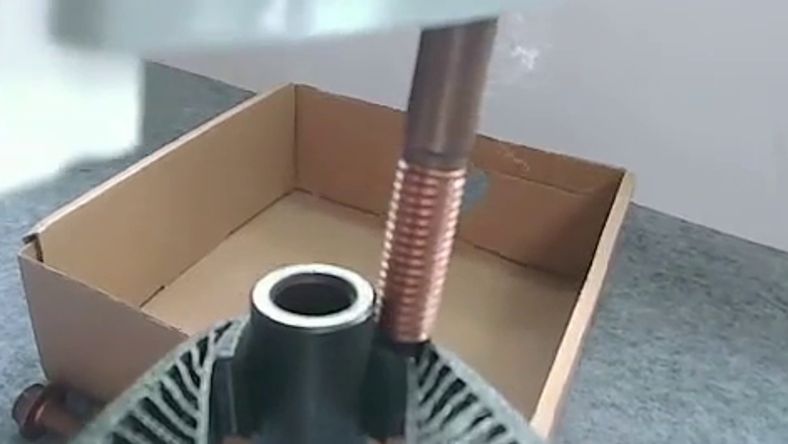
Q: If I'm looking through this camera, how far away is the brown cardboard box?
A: 13 inches.
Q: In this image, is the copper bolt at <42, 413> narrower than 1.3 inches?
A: Yes.
